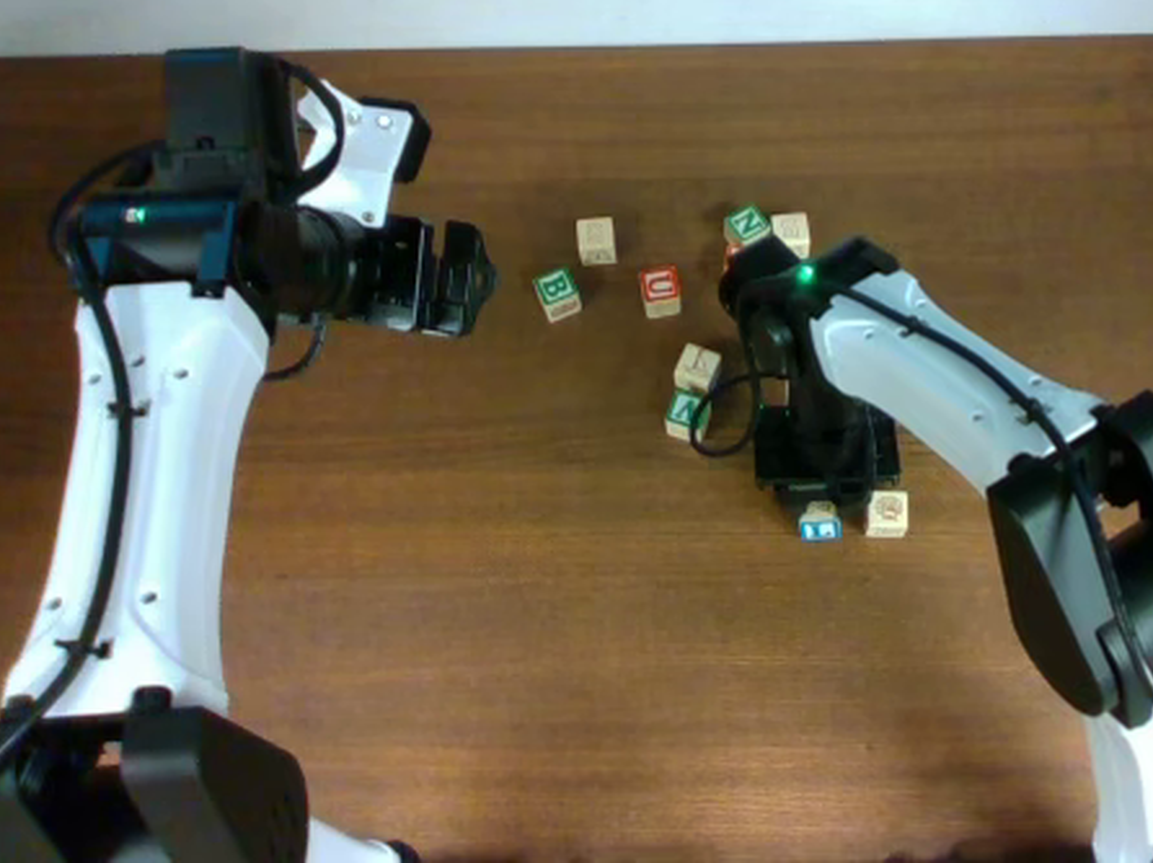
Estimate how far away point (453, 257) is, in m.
0.693
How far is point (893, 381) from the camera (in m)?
0.617
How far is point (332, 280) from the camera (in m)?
0.630
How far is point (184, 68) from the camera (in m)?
0.558
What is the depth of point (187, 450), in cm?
45.9
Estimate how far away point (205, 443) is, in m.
0.472
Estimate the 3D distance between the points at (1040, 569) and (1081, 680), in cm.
6.4
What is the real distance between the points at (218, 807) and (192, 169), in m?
0.302
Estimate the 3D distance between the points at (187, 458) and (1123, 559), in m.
0.403
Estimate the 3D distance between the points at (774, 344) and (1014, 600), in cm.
20.8
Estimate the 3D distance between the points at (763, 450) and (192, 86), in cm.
43.2
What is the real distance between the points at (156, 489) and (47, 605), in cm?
5.4
